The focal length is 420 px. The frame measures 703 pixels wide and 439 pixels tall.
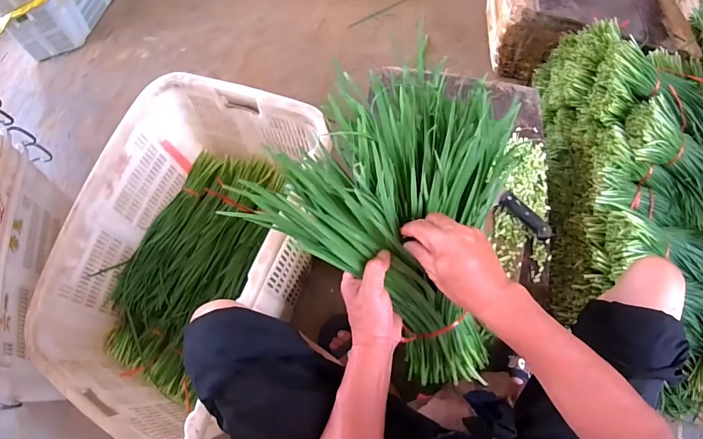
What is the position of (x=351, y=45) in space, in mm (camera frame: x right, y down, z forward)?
(-11, -547, 1228)

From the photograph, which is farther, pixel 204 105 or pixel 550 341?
pixel 204 105

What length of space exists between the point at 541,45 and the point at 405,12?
51.2cm

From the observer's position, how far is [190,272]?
866mm

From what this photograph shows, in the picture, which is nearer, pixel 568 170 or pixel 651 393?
pixel 651 393

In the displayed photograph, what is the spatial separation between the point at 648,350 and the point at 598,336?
0.244 feet

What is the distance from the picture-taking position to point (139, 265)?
2.938 feet

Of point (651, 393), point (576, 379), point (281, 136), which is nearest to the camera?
point (576, 379)

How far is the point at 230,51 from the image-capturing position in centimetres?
129.2

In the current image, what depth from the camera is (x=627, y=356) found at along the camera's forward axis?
0.43m

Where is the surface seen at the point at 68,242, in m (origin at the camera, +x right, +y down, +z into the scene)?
(-0.589, 0.040, 0.710)

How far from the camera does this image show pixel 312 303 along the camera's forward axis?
35.74 inches

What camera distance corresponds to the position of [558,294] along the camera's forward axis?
84.8 cm

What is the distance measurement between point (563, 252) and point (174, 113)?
954 mm

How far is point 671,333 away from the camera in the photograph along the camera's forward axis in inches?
16.25

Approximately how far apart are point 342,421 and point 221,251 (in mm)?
550

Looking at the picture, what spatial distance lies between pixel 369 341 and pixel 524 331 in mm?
183

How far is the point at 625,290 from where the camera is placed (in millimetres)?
476

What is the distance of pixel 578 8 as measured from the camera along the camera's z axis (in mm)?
893

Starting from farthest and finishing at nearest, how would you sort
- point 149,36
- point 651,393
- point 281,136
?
point 149,36, point 281,136, point 651,393

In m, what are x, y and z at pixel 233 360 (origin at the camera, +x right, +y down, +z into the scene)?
(-0.142, 0.161, 0.451)

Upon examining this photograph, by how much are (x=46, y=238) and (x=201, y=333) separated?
0.80m

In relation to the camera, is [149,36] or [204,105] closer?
[204,105]
